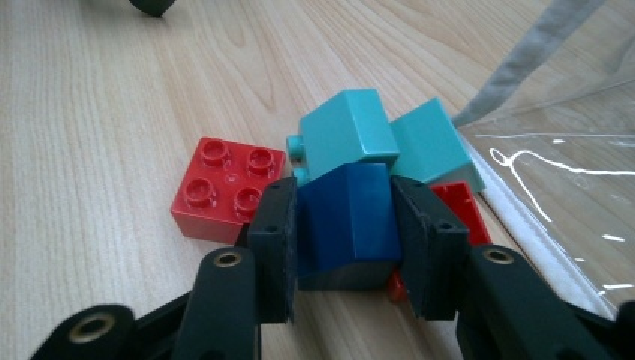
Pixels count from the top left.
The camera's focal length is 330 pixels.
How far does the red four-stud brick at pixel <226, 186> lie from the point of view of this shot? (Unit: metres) 0.108 metres
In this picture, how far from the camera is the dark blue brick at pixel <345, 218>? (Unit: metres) 0.084 metres
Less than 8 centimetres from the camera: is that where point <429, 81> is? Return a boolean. false
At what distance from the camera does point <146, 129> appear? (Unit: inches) 5.5 inches
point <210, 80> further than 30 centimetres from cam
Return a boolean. false
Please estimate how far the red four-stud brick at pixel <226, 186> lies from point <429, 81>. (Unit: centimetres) 12.9 centimetres
